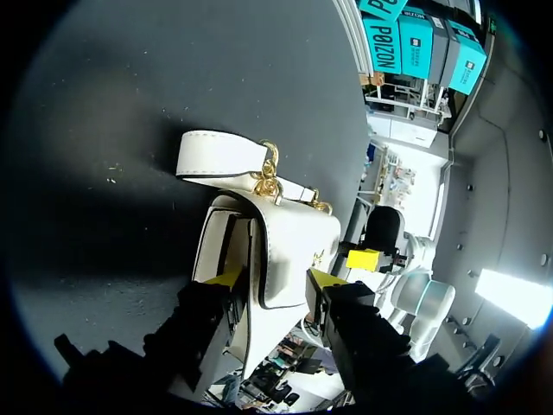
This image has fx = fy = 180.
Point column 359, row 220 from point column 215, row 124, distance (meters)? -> 1.139 meters.
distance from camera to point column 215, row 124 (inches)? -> 4.1 inches.
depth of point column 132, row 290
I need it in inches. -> 3.0 inches.
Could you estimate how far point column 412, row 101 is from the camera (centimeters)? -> 231.8 centimeters.
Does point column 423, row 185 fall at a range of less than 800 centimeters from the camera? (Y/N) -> Y.
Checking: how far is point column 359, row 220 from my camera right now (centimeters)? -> 107.8 centimeters.
